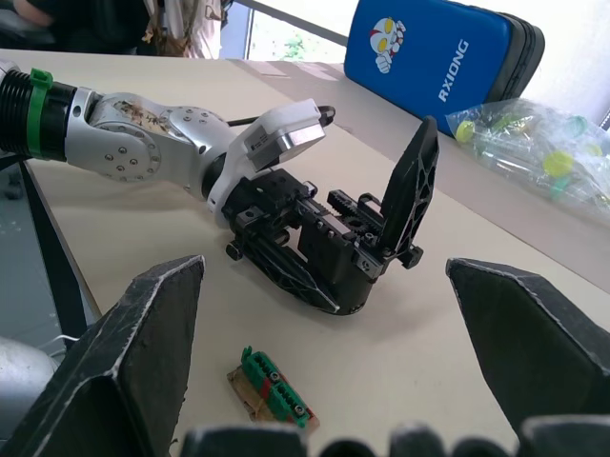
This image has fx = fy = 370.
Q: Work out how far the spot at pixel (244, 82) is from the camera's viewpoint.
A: Looks like 65.6 cm.
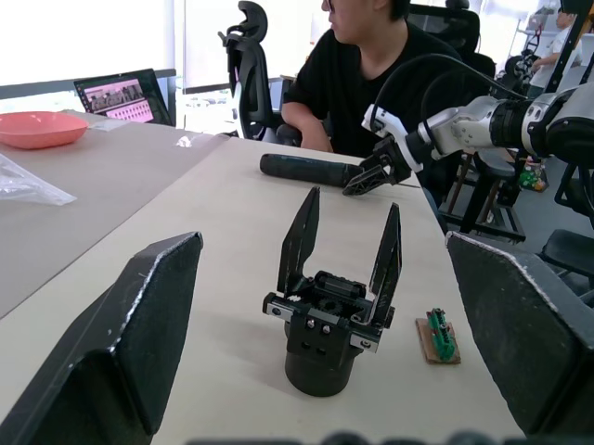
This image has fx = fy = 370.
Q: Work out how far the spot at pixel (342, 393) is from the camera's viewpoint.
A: Looks like 25.4 cm.
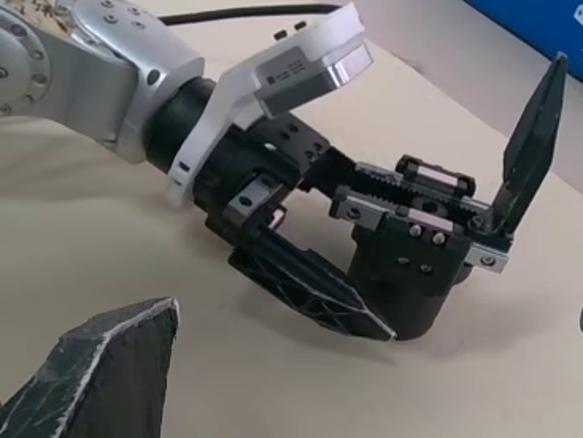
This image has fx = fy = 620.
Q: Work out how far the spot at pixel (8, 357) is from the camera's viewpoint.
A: Looks like 23.9 cm.
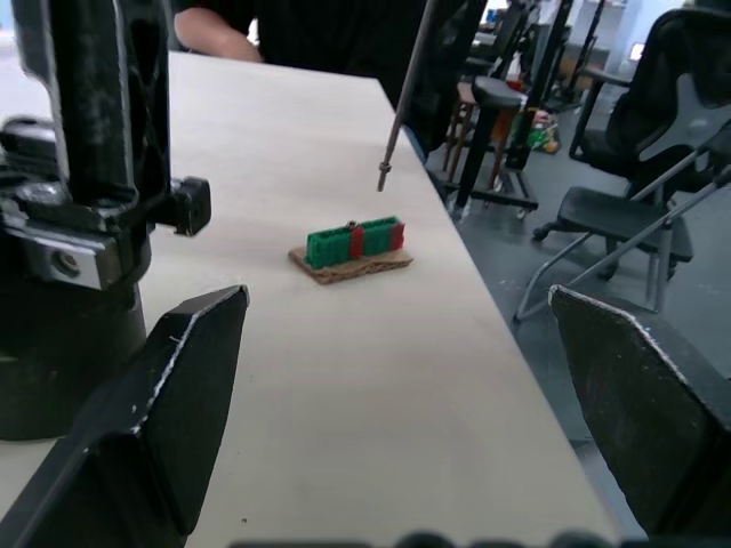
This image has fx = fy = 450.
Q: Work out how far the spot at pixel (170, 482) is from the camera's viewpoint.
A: Looks like 6.2 cm.
